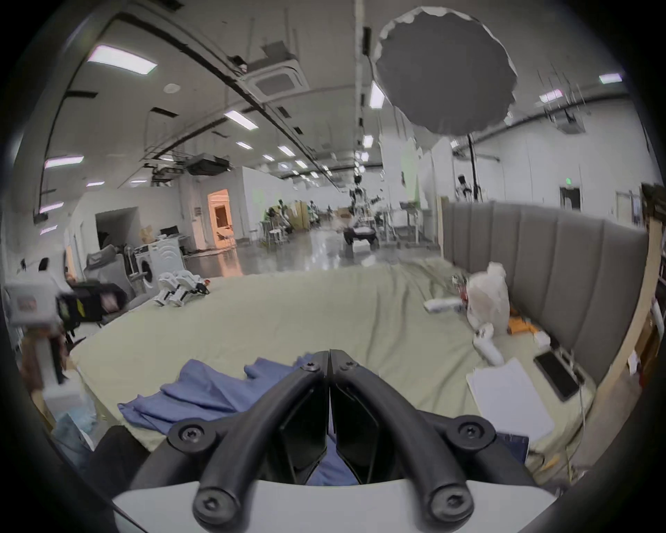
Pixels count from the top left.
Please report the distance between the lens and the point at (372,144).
~653.7 cm.
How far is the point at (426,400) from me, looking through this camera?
~30.1 cm.
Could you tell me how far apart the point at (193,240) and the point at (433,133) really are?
~809.5 cm.
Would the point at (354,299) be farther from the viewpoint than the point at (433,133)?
No.
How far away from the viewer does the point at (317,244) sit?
~501.4 cm.
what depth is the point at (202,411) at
~28.6 cm.
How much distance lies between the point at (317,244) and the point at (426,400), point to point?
~482.3 cm.
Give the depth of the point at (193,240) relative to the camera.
~633.7 cm.
